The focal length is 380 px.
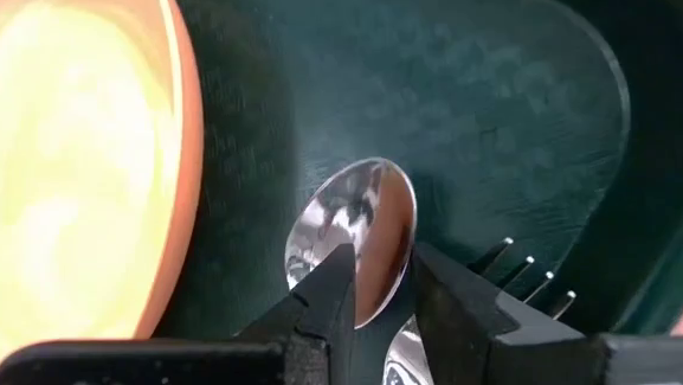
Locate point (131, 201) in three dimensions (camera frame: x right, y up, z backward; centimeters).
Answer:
(-9.2, -0.4, -17.0)

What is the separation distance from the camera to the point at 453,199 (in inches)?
4.69

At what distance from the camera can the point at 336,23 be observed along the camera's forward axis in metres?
0.14

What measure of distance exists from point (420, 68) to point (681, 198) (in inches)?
3.17

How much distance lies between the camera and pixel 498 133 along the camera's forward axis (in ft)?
0.38

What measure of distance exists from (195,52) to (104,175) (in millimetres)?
71

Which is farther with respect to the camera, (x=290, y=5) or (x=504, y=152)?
(x=290, y=5)

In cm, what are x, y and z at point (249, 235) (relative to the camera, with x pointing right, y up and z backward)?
(-3.6, -1.7, -15.2)

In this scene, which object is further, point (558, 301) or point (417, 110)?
point (417, 110)

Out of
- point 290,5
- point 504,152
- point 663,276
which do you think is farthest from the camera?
point 290,5

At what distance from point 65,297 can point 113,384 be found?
0.19 m

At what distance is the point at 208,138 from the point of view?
16.5 cm

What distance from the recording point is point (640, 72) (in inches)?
3.92

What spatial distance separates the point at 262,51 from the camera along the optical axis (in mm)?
157

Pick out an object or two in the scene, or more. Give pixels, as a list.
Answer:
- shiny bowl [355, 232]

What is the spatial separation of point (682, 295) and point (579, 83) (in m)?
0.06

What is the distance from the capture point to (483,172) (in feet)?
0.38

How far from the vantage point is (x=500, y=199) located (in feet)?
0.37
